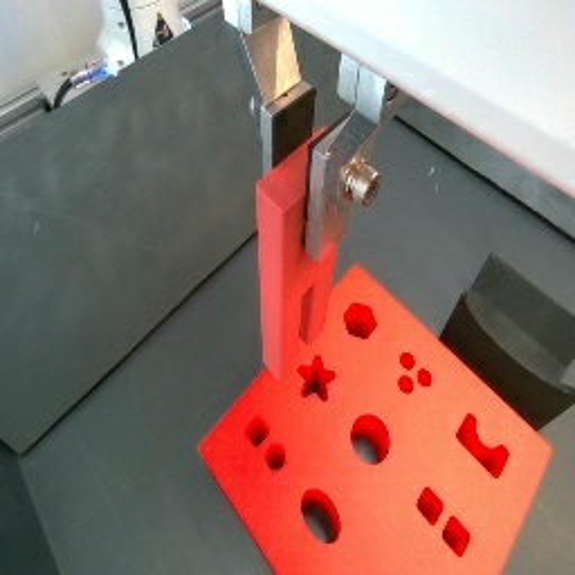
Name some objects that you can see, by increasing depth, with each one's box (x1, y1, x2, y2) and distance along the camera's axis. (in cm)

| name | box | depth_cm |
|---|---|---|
| red board with holes | [200, 267, 550, 575] | 34.9 |
| black curved block | [440, 256, 575, 429] | 42.2 |

